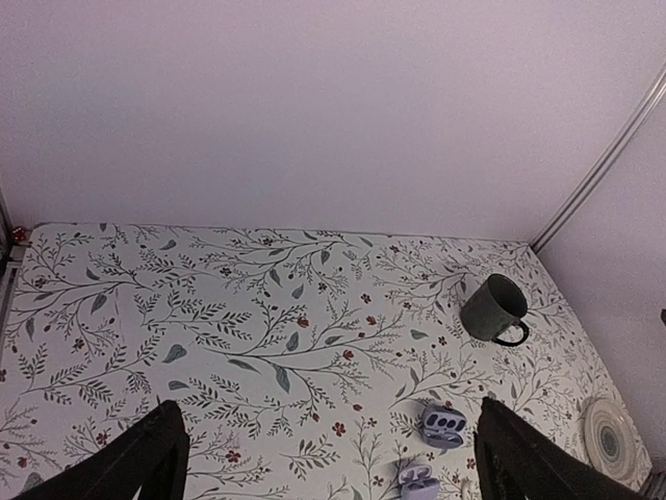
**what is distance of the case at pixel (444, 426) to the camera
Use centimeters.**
40.2cm.

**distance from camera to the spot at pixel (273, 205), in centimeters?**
53.4cm.

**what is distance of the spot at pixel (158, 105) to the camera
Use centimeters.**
35.9cm.

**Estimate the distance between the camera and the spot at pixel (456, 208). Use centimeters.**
67.7cm.

